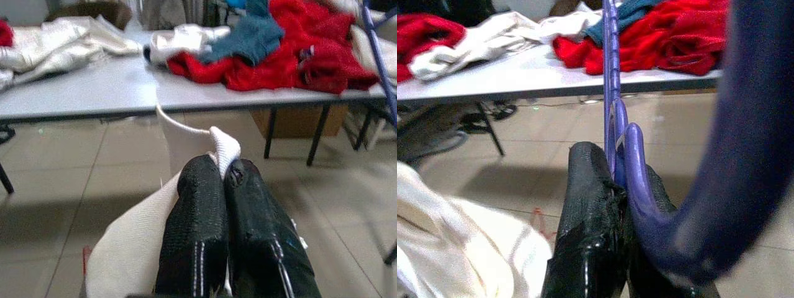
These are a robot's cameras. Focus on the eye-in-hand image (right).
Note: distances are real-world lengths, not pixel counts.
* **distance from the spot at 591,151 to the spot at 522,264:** 298mm
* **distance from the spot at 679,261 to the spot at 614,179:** 38mm
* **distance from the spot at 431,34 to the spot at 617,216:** 836mm
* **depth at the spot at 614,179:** 93mm
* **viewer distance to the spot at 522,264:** 323mm
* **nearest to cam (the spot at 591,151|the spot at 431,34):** the spot at 591,151
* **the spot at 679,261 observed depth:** 61mm
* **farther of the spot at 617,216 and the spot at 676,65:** the spot at 676,65
